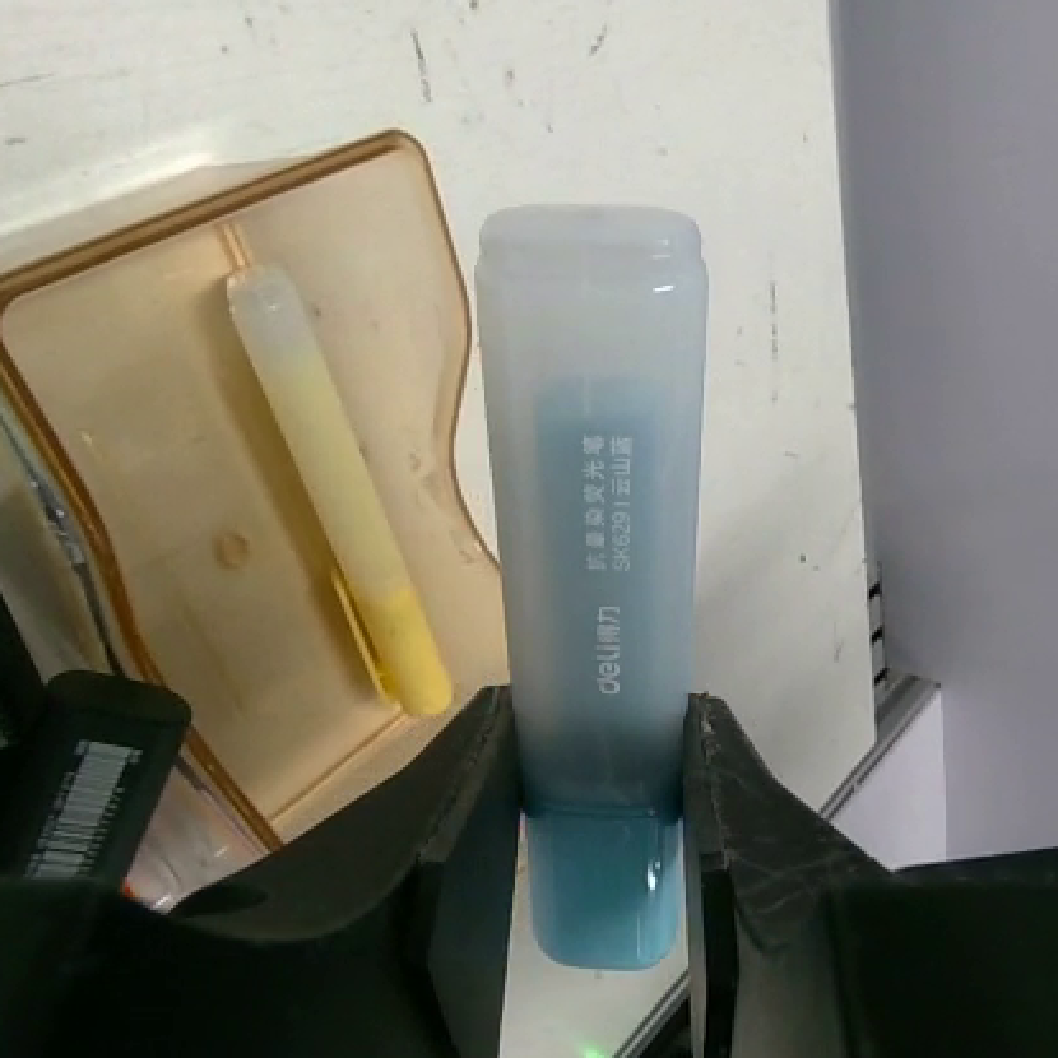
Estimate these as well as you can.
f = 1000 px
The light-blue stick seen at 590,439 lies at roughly 11.0 cm from the camera.
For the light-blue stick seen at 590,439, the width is 2.3 cm.
